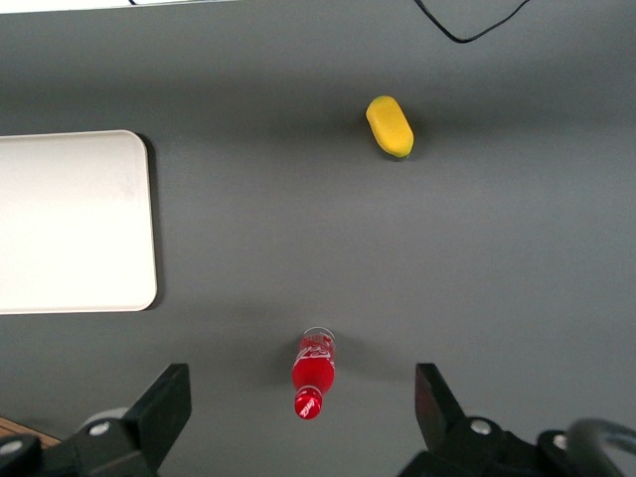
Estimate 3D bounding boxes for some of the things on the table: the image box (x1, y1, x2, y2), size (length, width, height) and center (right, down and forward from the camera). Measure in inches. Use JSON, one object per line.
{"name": "red soda bottle", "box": [292, 327, 335, 419], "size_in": [1.8, 1.7, 7.3], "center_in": [-0.1, 6.1, 19.0]}

